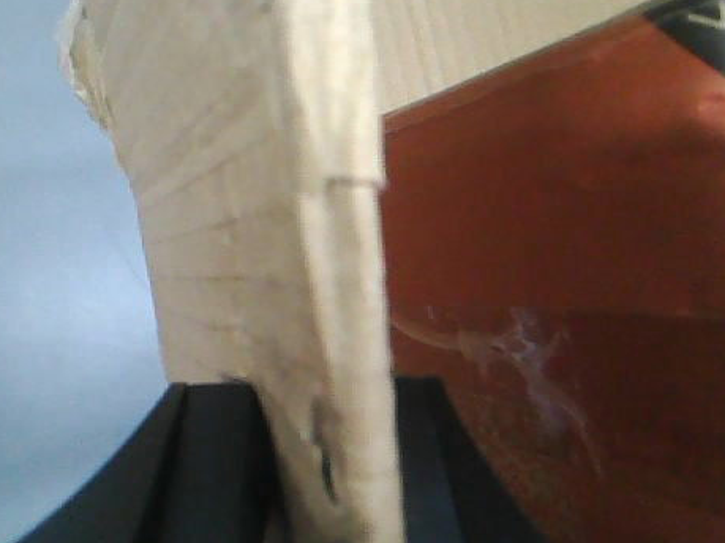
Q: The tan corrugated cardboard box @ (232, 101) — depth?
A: It's roughly 10.1 cm from the lens.
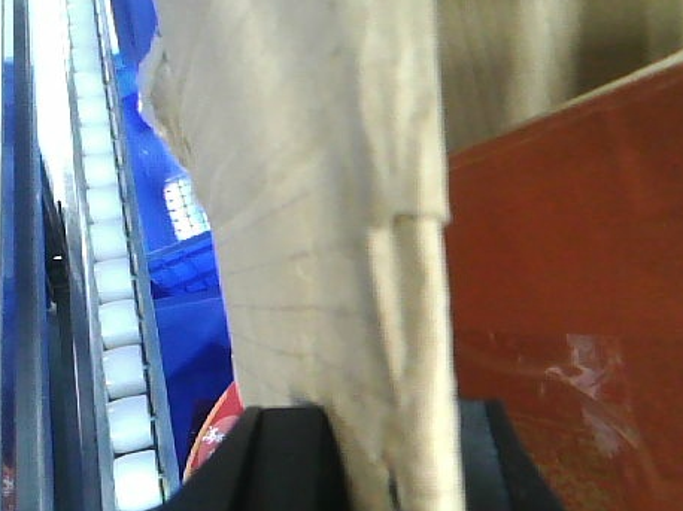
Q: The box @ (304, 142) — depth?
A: It's roughly 9.8 cm from the lens.
